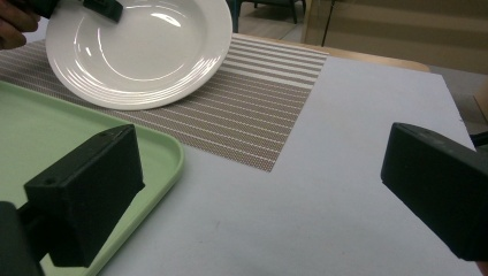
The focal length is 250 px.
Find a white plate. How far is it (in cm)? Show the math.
Location: (132, 64)
Opposite edges: (48, 55), (225, 55)
Size in the image = 225 - 48 = 177 px
Actual size ≈ 19.5 cm
Depth = focal length · actual size / size in the image = 250 · 19.5 / 177 = 27.5 cm
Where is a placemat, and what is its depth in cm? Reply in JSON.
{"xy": [233, 120], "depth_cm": 25.4}
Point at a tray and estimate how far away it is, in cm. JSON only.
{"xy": [47, 124], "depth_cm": 23.3}
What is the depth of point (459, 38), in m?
1.22
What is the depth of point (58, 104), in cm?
24.8
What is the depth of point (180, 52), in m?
0.30
